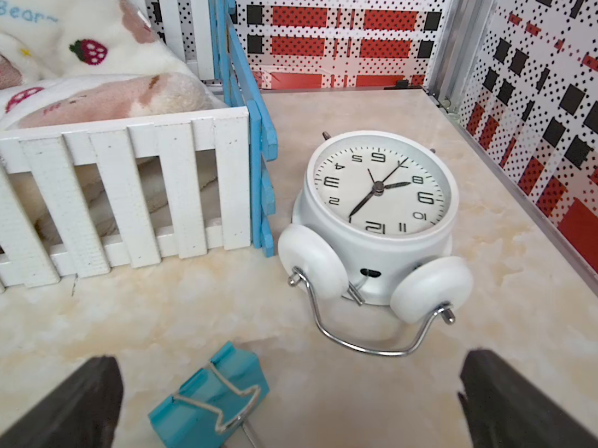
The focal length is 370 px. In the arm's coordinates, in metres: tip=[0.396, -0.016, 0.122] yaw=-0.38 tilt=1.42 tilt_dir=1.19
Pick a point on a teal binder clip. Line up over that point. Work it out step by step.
Teal binder clip: pixel (215, 400)
Going straight down, the gripper lands: below the image
Error right in the image ≈ -0.031 m
Error up in the image ≈ 0.034 m
Image right, in the arm's axes = (cos(yaw), sin(yaw)) = (cos(-0.38), sin(-0.38)) = (0.929, -0.371)
Image up, in the arm's axes = (-sin(yaw), cos(yaw)) = (0.371, 0.929)
Move = error right × image right + error up × image up = -0.031 × (0.929, -0.371) + 0.034 × (0.371, 0.929) = (-0.016, 0.043) m
Target = tip + move = (0.396, -0.016) + (-0.016, 0.043) = (0.380, 0.027) m
Length of the move = √((-0.016)² + 0.043²) = 0.046 m
Lined up to begin with (within 0.02 m)? 0.046 ≥ 0.02, so no
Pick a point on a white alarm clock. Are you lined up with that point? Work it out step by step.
White alarm clock: pixel (365, 245)
Going straight down, the gripper lands: below the image
Error right in the image ≈ 0.046 m
Error up in the image ≈ 0.105 m
Image right, in the arm's axes = (cos(yaw), sin(yaw)) = (cos(-0.38), sin(-0.38)) = (0.929, -0.371)
Image up, in the arm's axes = (-sin(yaw), cos(yaw)) = (0.371, 0.929)
Move = error right × image right + error up × image up = 0.046 × (0.929, -0.371) + 0.105 × (0.371, 0.929) = (0.082, 0.080) m
Target = tip + move = (0.396, -0.016) + (0.082, 0.080) = (0.478, 0.064) m
Length of the move = √(0.082² + 0.080²) = 0.115 m
Lined up (within 0.02 m)? 0.115 ≥ 0.02, so no
